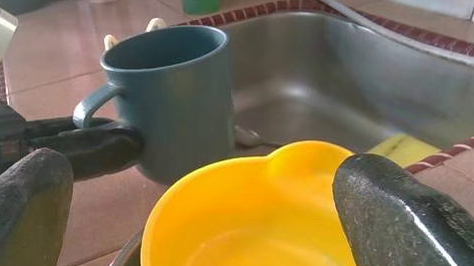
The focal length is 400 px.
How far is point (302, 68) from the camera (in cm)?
65.9
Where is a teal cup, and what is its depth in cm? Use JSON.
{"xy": [169, 75], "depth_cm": 22.6}
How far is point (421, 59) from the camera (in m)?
0.474
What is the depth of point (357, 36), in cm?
55.7
